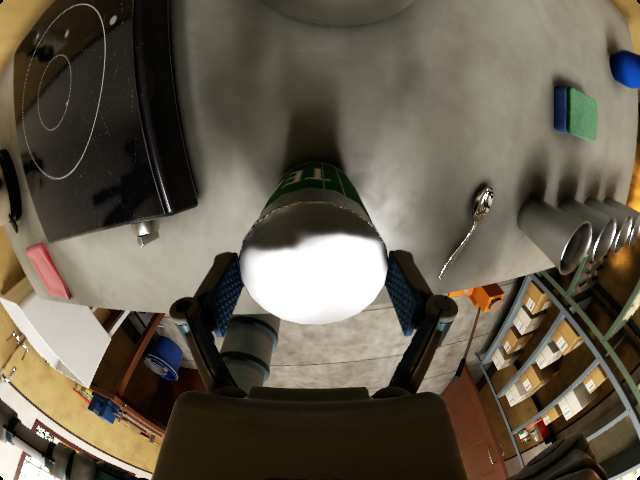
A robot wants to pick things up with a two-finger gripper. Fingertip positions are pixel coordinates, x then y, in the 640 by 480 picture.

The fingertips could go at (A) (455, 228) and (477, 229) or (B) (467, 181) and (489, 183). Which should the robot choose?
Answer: A

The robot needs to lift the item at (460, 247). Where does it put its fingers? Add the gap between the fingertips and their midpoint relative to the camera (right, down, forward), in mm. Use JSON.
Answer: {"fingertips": [[461, 192], [478, 237]], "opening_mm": 74, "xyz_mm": [185, -29, 252]}

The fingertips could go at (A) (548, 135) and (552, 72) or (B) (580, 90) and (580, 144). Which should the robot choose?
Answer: B

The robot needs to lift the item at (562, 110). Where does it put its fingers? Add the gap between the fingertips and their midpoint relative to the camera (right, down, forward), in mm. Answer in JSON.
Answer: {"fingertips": [[571, 142], [572, 85]], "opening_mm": 86, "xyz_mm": [359, -179, 166]}

